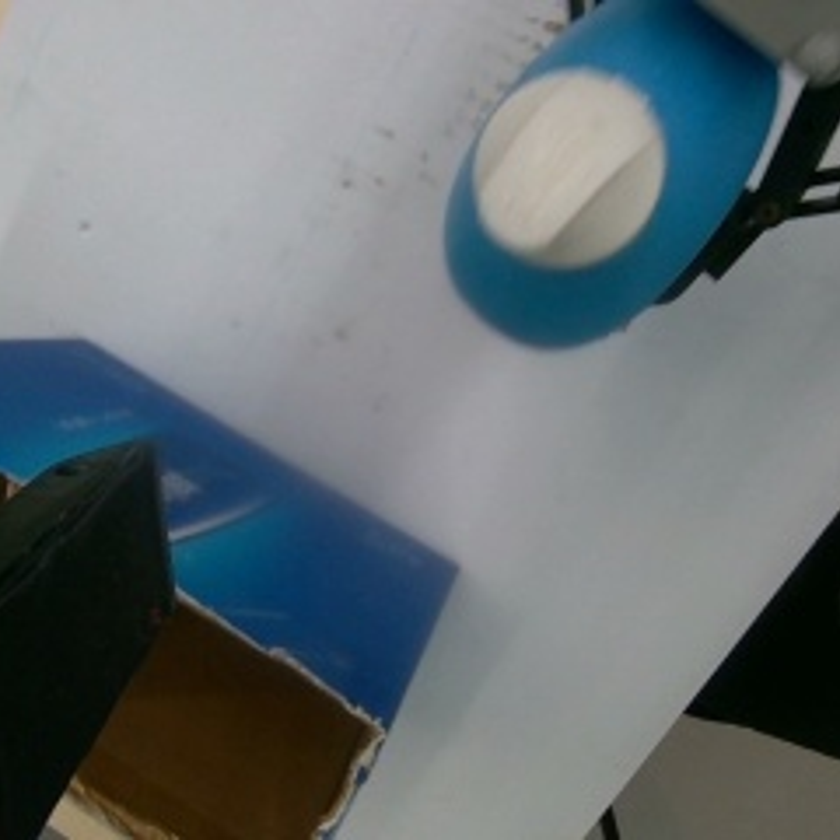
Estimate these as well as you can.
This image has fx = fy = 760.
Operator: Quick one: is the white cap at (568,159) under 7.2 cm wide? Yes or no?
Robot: yes
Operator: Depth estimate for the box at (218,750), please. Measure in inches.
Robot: Maybe 13.3 in.
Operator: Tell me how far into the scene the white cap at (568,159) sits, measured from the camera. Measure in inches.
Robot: Roughly 4.8 in.
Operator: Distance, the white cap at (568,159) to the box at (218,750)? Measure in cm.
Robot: That's roughly 30.9 cm.
